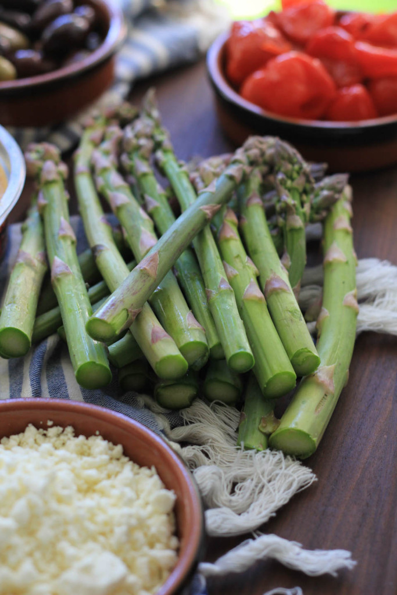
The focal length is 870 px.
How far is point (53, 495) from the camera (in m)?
0.25
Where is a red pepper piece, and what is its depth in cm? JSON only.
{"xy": [291, 86], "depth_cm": 39.8}
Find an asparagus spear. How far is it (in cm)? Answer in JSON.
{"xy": [329, 343], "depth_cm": 31.5}
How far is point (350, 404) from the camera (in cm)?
31.6
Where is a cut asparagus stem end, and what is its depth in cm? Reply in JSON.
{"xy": [293, 442], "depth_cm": 29.1}
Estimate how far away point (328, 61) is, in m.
0.42
